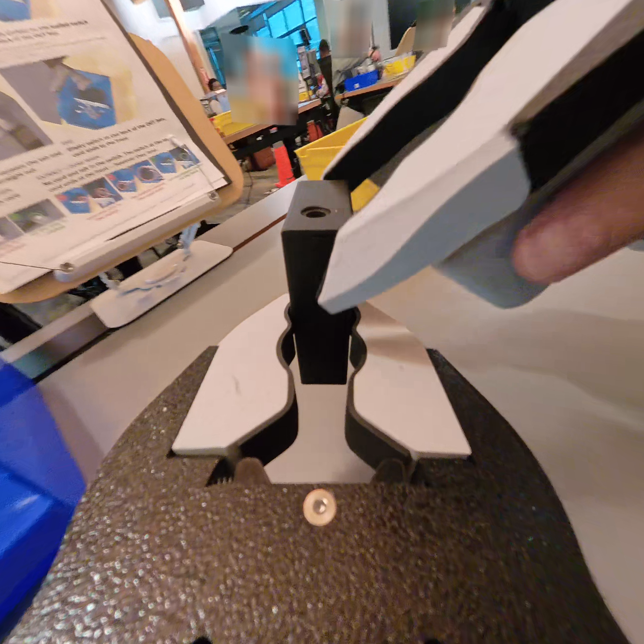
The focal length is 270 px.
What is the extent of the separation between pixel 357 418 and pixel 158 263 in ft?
1.843

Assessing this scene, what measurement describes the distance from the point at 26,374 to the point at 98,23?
0.454 meters

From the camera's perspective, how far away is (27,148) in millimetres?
291

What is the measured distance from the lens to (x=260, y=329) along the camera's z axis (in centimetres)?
10.1

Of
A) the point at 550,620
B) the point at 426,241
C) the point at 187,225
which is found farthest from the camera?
the point at 187,225

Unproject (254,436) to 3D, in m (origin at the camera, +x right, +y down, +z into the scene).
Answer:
(-0.016, 0.027, 0.065)

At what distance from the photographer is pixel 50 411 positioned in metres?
0.291

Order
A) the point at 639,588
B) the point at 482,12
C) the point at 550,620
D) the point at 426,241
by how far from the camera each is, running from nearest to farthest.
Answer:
the point at 550,620 < the point at 426,241 < the point at 482,12 < the point at 639,588

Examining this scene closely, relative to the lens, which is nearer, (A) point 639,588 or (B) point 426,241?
(B) point 426,241

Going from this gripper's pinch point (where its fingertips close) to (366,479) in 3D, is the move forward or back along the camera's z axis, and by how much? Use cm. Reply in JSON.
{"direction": "forward", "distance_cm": 2.1}

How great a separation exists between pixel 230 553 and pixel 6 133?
1.514ft

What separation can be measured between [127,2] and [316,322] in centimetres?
835.7

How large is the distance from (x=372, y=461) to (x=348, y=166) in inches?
4.62

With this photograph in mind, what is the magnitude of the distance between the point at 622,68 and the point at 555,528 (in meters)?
0.078

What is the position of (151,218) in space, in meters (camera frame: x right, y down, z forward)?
(-0.215, -0.130, 0.341)

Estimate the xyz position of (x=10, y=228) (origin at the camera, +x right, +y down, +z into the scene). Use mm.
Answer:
(-322, -97, 279)

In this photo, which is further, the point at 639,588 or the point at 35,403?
the point at 35,403

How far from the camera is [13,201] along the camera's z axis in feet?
0.927

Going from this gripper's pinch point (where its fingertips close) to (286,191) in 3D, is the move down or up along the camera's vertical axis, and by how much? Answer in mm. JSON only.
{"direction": "up", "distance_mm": 318}

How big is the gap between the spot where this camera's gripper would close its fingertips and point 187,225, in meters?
0.323

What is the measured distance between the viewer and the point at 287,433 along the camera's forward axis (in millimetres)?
73

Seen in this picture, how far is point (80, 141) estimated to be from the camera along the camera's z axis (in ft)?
1.031

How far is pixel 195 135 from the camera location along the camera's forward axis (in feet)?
1.258

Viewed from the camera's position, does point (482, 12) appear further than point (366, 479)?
No

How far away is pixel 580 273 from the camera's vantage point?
23.6 cm

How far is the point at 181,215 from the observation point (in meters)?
0.351

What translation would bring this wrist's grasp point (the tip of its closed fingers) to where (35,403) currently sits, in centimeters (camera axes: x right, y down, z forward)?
(-28.9, 9.3, 13.1)
